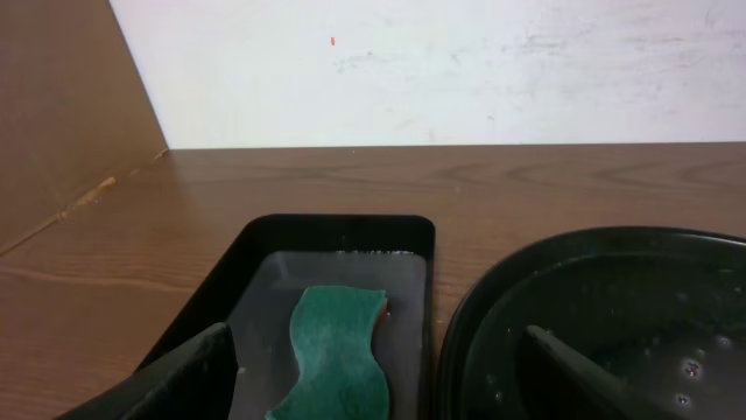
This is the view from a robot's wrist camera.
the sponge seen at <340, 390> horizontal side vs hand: Left
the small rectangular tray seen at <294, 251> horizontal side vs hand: Left
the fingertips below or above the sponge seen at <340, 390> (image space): Above
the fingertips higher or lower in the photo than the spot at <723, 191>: Lower
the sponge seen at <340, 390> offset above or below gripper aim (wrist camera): Down 126 millimeters
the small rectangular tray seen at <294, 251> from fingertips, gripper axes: Left 86 millimeters, then down 144 millimeters, then forward 271 millimeters
